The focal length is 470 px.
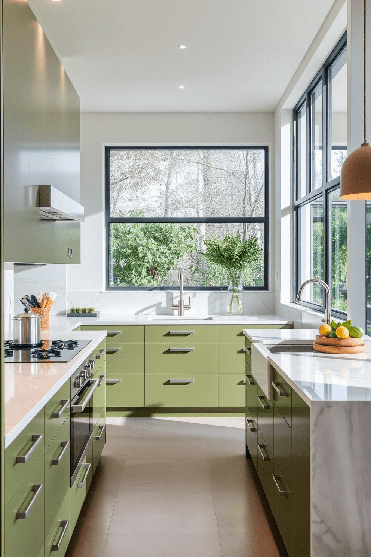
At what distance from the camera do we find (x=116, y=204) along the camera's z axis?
5.00 metres

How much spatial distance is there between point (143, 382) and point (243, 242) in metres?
1.84

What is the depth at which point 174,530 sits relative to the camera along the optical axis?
7.84 feet

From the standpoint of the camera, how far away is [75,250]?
3312mm

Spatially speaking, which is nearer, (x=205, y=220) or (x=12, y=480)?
(x=12, y=480)

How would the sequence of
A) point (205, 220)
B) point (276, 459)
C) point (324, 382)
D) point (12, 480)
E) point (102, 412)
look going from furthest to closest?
point (205, 220) > point (102, 412) > point (276, 459) > point (324, 382) > point (12, 480)

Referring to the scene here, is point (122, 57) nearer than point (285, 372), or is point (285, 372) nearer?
point (285, 372)

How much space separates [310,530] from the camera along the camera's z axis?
153 centimetres

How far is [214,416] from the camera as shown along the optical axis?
4.24 metres

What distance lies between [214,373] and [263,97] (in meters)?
2.63

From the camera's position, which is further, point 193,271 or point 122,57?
point 193,271

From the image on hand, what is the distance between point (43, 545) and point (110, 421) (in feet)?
8.36

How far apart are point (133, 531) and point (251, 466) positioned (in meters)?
1.06

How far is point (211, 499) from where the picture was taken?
272 cm

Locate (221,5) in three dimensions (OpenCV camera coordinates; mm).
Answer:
(225, -1697, 2904)

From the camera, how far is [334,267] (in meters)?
3.44

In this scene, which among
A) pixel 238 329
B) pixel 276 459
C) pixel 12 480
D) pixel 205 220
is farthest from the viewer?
pixel 205 220

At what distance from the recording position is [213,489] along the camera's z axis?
2.85 meters

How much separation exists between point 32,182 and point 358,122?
6.03 feet

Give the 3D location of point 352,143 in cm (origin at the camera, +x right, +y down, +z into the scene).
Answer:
(97, -78, 271)

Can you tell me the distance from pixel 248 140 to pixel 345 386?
3707 mm

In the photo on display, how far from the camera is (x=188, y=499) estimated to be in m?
2.72

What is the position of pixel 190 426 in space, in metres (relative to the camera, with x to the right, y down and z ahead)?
(0.05, 1.27, 4.00)
